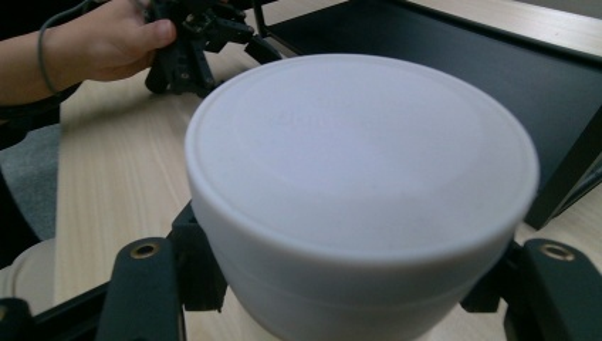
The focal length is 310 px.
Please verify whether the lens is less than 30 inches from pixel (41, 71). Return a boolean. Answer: true
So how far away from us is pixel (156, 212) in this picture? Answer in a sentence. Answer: That's 8.6 inches.
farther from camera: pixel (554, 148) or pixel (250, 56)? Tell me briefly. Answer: Pixel (250, 56).
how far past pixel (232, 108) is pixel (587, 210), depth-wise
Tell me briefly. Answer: By about 4.4 inches.
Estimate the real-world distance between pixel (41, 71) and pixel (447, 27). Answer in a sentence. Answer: That's roughly 15.8 inches.
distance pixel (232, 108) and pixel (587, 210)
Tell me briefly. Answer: Just about 9.0 inches.
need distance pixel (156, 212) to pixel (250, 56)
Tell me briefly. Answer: Roughly 8.4 inches in a straight line.
